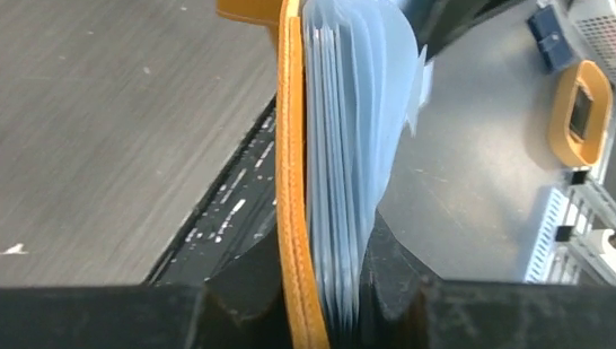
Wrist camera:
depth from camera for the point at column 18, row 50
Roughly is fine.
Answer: That's 42 cm.
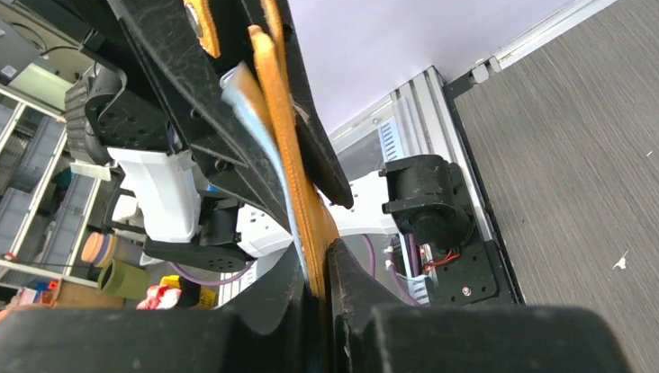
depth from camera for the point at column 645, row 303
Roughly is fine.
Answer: That's 36 cm.
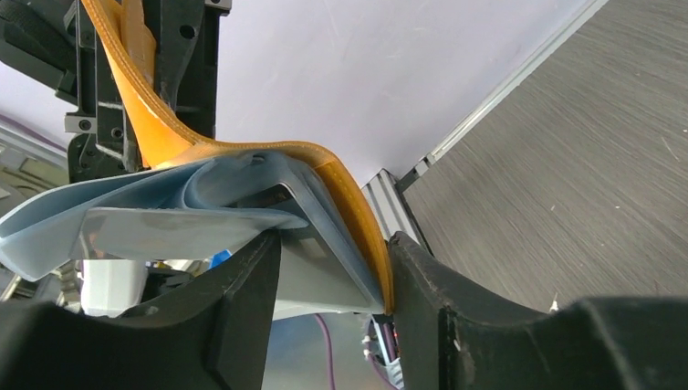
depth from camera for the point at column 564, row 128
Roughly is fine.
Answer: That's 52 cm.
